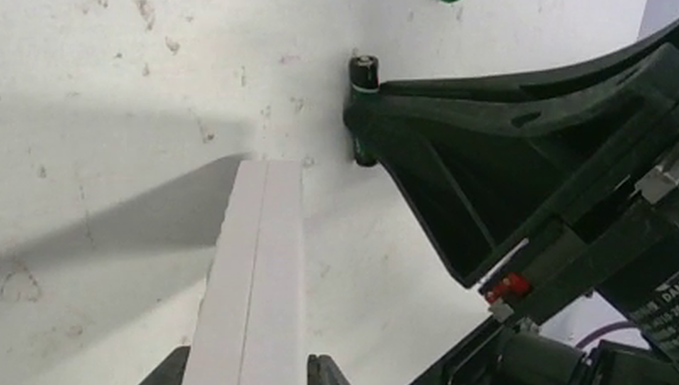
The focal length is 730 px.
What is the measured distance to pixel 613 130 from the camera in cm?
20.4

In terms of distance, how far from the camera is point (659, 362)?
0.473m

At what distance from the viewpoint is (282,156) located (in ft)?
0.839

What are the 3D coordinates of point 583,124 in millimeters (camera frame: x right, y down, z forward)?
(67, -18, 210)

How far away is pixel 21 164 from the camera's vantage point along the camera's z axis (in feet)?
0.542

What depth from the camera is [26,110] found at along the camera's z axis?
0.163m

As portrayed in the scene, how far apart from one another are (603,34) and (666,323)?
0.400 metres

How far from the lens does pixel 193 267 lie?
22.8cm

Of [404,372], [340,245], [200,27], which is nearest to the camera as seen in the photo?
[200,27]

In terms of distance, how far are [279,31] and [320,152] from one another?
0.176 feet

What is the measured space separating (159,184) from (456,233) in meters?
0.109

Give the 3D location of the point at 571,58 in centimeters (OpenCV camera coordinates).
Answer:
(15.6, -8.9, 52.3)

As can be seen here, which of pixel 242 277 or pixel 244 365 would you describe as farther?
pixel 242 277

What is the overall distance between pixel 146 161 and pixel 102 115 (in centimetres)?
2.1

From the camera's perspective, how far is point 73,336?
190 millimetres

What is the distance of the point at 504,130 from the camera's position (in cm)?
22.8

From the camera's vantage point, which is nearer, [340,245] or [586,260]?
[586,260]

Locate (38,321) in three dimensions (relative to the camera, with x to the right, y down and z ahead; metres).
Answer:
(-0.077, 0.033, 0.179)

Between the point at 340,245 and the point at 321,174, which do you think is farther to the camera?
the point at 340,245

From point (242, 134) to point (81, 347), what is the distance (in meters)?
0.082

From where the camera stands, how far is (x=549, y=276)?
0.231m

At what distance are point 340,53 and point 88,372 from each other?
0.143 metres

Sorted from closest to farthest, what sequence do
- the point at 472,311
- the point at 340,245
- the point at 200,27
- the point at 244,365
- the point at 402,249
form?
the point at 244,365, the point at 200,27, the point at 340,245, the point at 402,249, the point at 472,311
